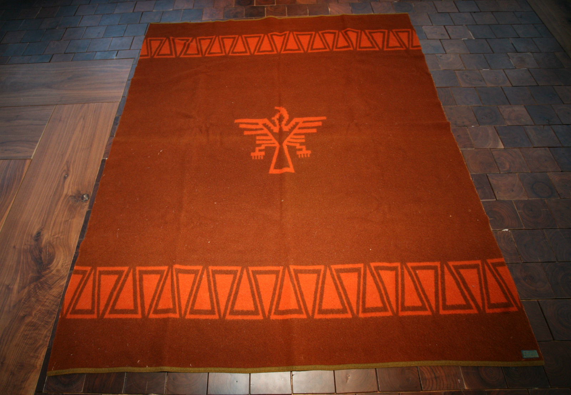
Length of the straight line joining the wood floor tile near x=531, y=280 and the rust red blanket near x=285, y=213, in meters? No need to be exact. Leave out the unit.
0.84
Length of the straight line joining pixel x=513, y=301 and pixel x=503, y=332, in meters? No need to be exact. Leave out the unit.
0.11
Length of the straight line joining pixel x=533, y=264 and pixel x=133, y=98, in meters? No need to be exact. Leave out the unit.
1.68
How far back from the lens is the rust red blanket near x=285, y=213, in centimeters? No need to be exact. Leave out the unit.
122
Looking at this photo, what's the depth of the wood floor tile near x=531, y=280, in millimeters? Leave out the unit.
1119
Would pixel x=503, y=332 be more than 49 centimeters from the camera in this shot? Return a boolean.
True
